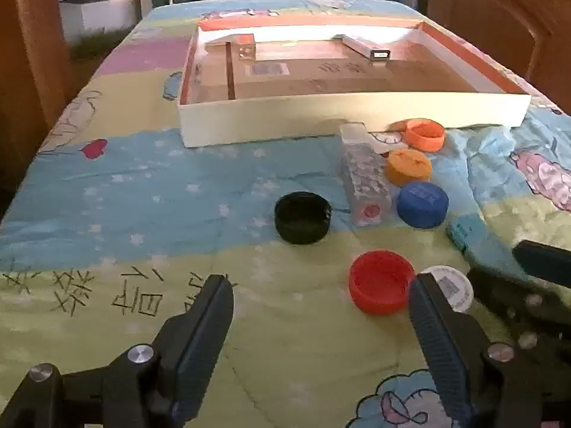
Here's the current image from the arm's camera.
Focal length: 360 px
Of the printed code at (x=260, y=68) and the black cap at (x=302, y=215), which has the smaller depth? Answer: black cap
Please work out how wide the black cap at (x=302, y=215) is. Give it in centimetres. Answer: 2.9
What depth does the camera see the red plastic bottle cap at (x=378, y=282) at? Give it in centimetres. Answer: 16.3
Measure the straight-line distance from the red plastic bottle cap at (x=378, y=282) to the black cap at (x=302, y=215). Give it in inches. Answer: 2.1
